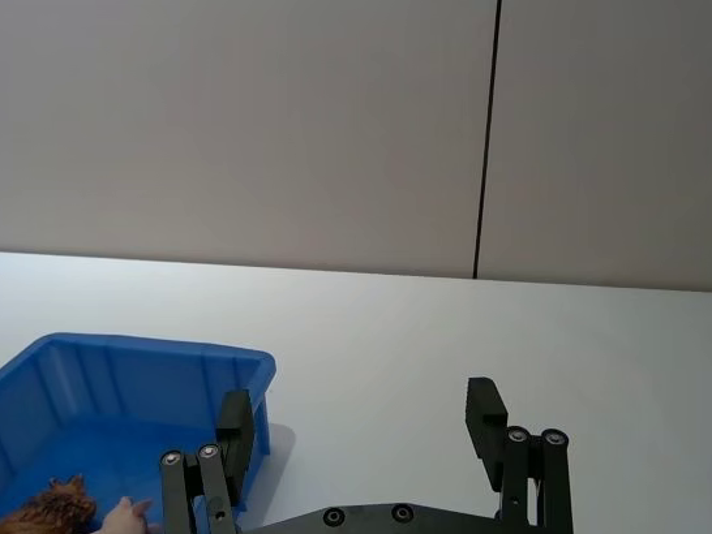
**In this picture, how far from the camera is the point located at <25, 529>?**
11 inches

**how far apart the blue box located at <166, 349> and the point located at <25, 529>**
5 inches

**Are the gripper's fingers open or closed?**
The gripper is open, with its two fingers spread apart.

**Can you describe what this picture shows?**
A black two-fingered gripper is held over a white surface, with a blue bin holding a brown furry-looking object and a pale pink object at the lower left and a plain greyish wall behind.

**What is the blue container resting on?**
A white table

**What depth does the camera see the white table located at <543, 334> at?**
19 inches

